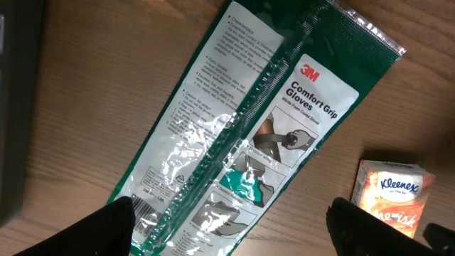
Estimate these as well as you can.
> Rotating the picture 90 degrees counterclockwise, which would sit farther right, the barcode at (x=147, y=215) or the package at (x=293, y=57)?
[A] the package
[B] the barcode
B
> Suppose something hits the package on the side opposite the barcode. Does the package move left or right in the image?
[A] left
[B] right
A
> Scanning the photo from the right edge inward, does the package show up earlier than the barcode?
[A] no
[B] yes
B
